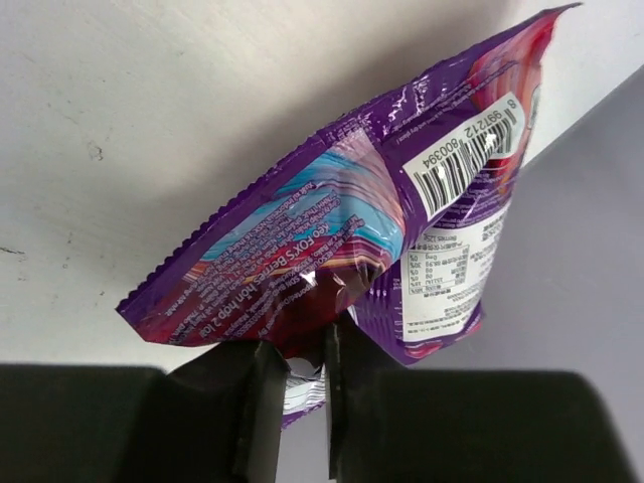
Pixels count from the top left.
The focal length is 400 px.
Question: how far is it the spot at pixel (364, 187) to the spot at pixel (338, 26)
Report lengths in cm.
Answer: about 4 centimeters

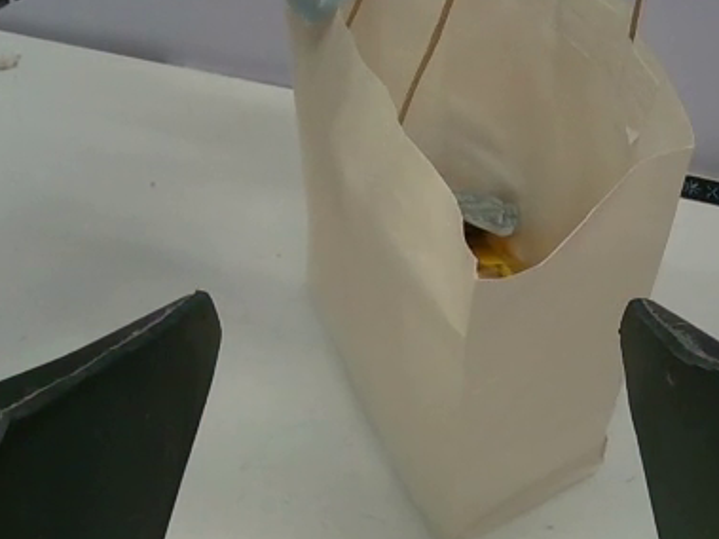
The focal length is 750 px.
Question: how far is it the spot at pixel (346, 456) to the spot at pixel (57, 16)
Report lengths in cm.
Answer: about 62 centimeters

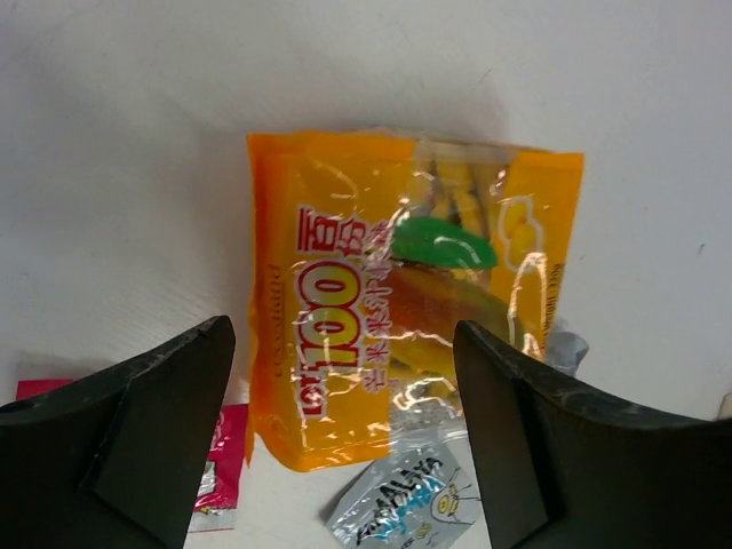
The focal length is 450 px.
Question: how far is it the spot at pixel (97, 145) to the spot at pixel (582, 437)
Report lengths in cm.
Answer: about 19 centimeters

